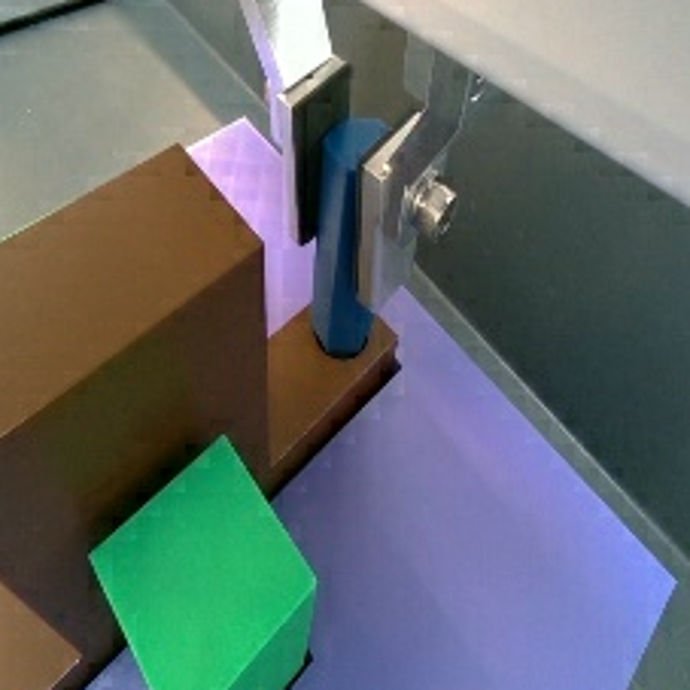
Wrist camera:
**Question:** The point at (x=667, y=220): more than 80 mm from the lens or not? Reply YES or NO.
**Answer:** YES

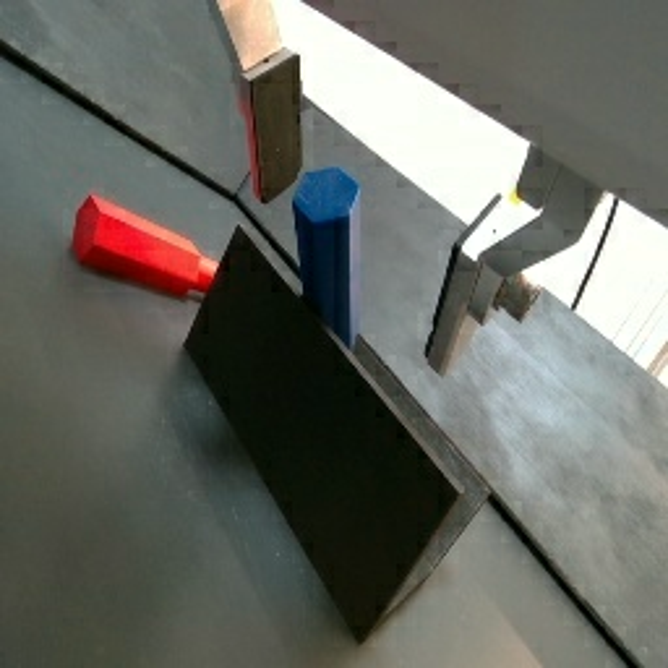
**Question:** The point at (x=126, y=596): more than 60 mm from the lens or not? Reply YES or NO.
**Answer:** YES

